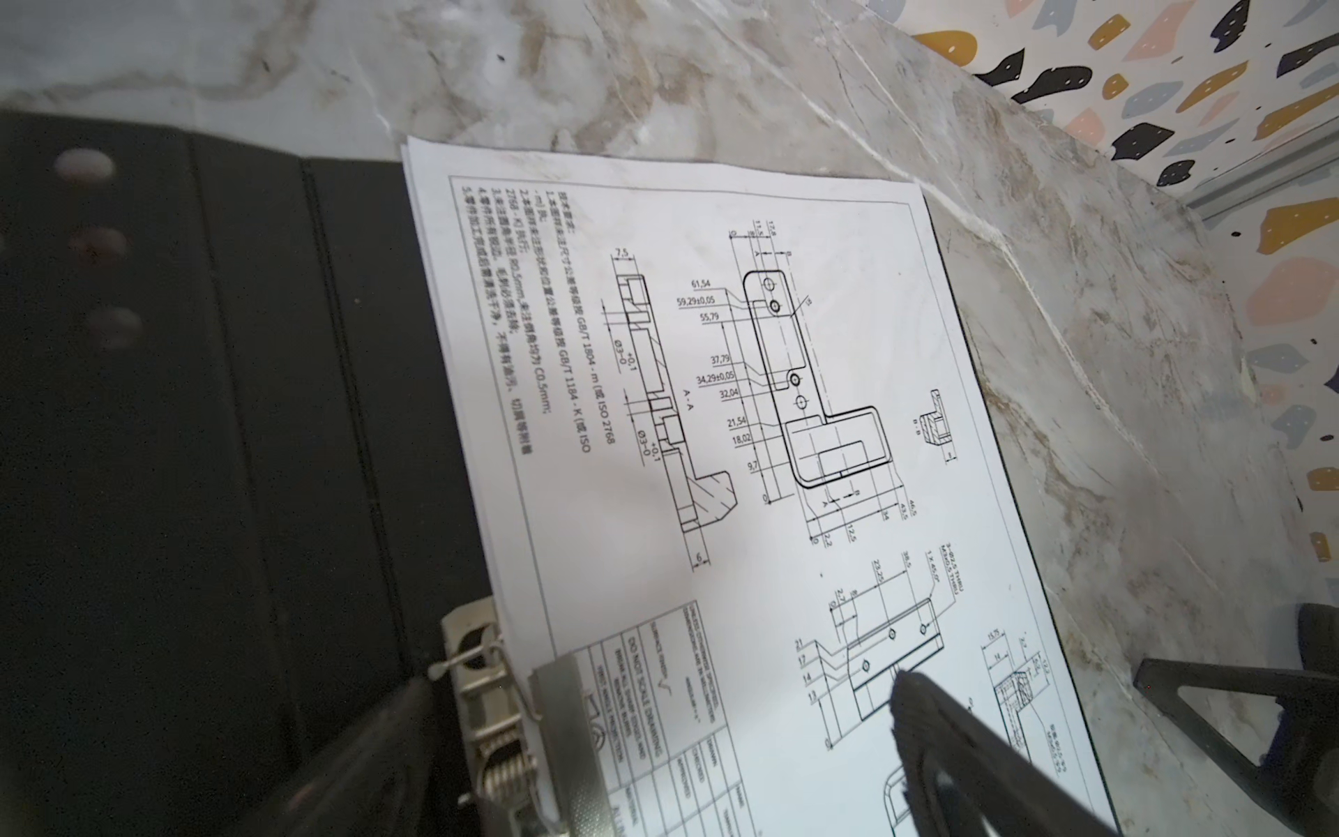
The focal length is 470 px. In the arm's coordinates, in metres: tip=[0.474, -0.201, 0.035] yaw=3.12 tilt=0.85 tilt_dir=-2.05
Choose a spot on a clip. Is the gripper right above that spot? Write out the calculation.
Clip: pixel (499, 696)
Where the gripper would land: (615, 689)
Error right in the image ≈ -0.027 m
Error up in the image ≈ 0.001 m
Image right, in the arm's axes = (cos(yaw), sin(yaw)) = (cos(3.12), sin(3.12)) = (-1.000, 0.022)
Image up, in the arm's axes = (-sin(yaw), cos(yaw)) = (-0.022, -1.000)
Move = error right × image right + error up × image up = -0.027 × (-1.000, 0.022) + 0.001 × (-0.022, -1.000) = (0.027, -0.002) m
Target = tip + move = (0.474, -0.201) + (0.027, -0.002) = (0.501, -0.203) m
Length of the move = √(0.027² + (-0.002)²) = 0.027 m
Lined up (within 0.02 m)? 0.027 ≥ 0.02, so no
